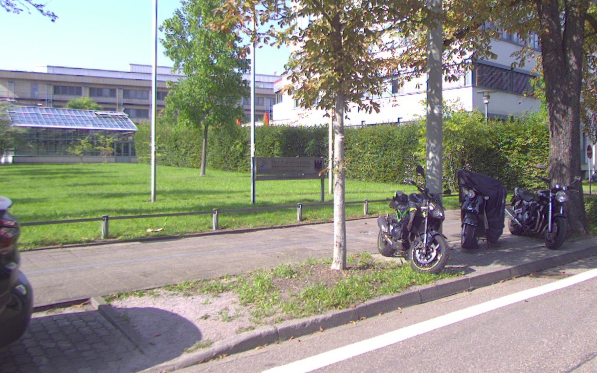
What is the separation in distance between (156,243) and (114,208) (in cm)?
435

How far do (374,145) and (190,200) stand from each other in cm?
1360

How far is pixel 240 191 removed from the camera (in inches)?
755

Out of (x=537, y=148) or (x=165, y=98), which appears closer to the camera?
(x=537, y=148)

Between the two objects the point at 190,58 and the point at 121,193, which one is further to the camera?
the point at 190,58

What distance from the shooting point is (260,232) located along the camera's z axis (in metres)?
10.2

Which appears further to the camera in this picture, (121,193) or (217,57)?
(217,57)

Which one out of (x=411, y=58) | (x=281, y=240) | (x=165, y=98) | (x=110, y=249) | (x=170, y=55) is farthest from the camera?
(x=170, y=55)

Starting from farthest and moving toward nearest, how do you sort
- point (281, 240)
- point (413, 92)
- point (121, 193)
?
point (413, 92) → point (121, 193) → point (281, 240)

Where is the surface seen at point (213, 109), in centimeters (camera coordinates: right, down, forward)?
(-459, -404, 2755)

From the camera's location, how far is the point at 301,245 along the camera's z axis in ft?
28.7

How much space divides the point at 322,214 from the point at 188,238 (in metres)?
3.62

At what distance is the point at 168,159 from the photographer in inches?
1862

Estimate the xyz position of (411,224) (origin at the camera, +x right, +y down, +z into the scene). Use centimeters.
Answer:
(157, 51, 703)

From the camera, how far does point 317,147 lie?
30.1 m

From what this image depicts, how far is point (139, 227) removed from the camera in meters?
9.69

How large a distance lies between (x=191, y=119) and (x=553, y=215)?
839 inches

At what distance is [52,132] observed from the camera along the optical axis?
187 ft

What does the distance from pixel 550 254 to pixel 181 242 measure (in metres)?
6.11

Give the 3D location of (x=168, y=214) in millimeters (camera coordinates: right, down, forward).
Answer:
(-2918, 592, 11556)

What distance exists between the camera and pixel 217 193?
58.5 feet

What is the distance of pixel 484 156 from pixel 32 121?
50.8 meters

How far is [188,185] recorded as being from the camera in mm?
21956
